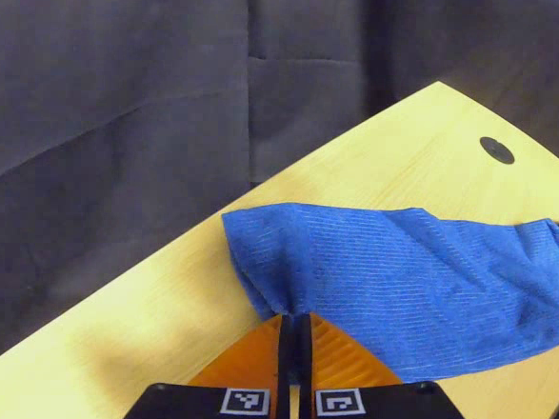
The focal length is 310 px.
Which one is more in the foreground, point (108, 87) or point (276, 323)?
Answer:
Point (276, 323)
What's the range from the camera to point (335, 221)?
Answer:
Approx. 20.2 cm
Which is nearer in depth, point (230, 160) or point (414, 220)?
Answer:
Point (414, 220)
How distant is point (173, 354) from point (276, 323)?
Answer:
Approx. 6.3 cm
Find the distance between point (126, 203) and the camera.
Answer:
Approx. 59.2 cm
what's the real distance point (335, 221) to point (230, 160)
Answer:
Approx. 54.3 cm
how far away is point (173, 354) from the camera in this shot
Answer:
Approx. 13.9 cm
